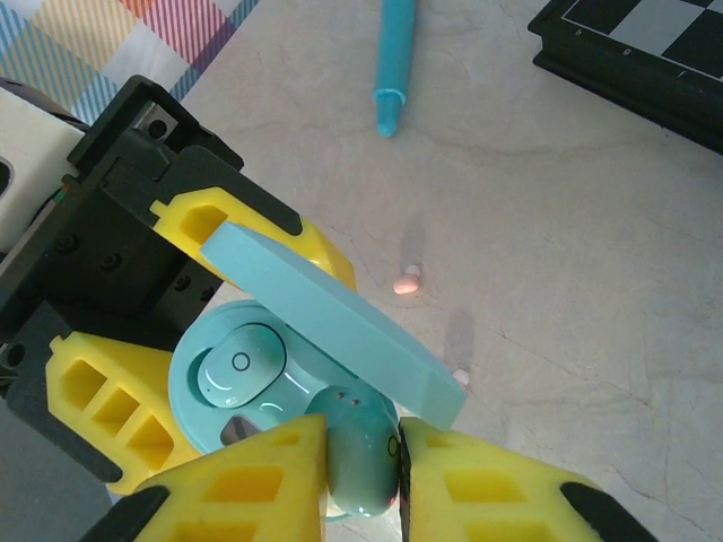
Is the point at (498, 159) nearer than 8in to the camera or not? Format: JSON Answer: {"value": false}
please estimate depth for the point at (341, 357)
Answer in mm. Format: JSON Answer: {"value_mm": 70}
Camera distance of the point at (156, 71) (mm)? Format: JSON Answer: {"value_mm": 628}
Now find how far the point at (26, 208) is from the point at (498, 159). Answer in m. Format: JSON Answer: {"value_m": 0.334}
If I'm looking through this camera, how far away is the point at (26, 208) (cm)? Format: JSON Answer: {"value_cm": 12.8}
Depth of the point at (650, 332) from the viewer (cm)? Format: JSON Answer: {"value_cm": 28.8}
